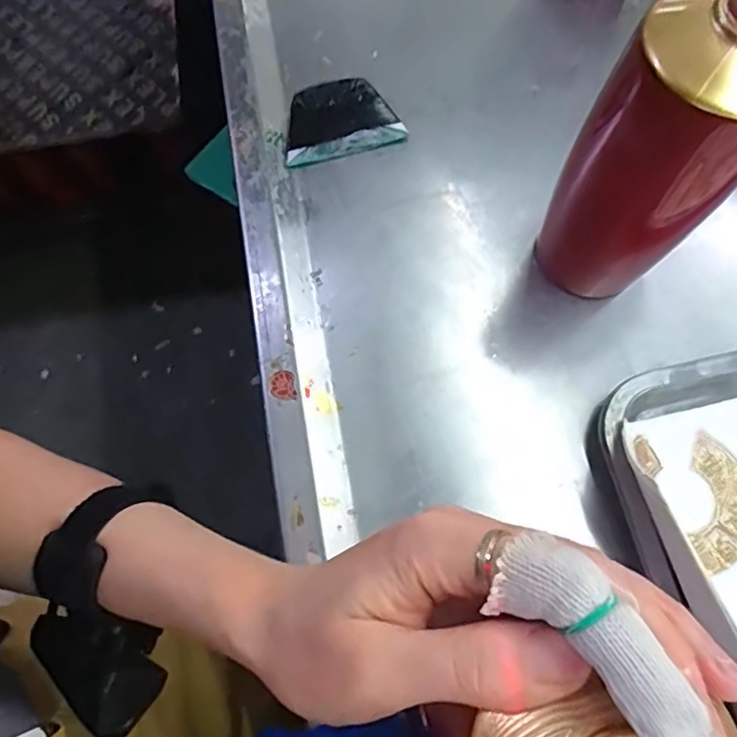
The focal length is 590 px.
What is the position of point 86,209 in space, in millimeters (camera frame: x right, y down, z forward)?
(-526, -297, 1104)

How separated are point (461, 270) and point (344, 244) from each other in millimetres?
84

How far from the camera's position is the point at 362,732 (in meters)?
0.303

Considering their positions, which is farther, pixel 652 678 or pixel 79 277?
pixel 79 277

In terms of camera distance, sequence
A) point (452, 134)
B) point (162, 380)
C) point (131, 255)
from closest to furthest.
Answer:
point (452, 134), point (162, 380), point (131, 255)

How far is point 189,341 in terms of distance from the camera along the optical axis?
112.2cm

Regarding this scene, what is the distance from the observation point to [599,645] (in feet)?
0.488

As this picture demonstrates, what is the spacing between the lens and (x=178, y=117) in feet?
3.118

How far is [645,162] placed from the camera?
30.2 centimetres

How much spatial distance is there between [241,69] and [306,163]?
0.099 meters

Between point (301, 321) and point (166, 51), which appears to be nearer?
point (301, 321)

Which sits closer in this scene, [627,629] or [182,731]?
[627,629]

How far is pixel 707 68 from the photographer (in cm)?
25.5

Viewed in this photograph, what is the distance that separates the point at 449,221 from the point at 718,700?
330 millimetres

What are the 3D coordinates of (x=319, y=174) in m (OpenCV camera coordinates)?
(-0.036, -0.143, 0.436)

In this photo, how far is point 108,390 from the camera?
1.082 meters

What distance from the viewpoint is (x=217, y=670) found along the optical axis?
0.400 metres

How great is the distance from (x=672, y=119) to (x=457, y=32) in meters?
0.356

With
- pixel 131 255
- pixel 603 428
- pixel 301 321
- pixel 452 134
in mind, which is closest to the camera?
pixel 603 428

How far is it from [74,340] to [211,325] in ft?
0.837

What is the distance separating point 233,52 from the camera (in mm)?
467

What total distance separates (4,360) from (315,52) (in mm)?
889

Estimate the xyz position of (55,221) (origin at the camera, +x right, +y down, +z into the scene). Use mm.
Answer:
(-587, -277, 1110)
